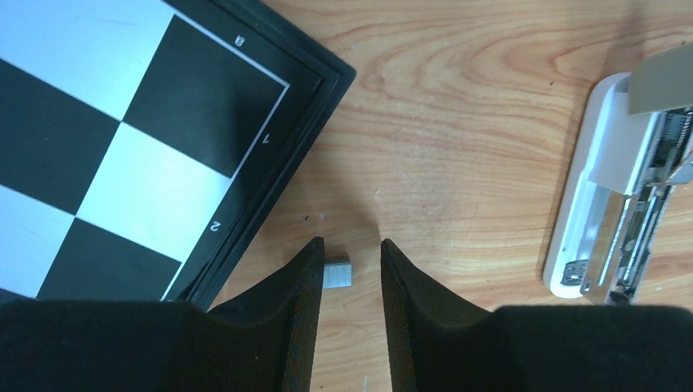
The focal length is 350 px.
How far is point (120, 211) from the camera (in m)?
0.113
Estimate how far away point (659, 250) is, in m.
0.186
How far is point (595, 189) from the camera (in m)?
0.153
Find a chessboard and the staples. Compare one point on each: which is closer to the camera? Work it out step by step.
Chessboard: at (98, 147), depth ≈ 10.5 cm
Staples: at (337, 273), depth ≈ 15.4 cm
Comparison: 10.5 < 15.4
Answer: chessboard
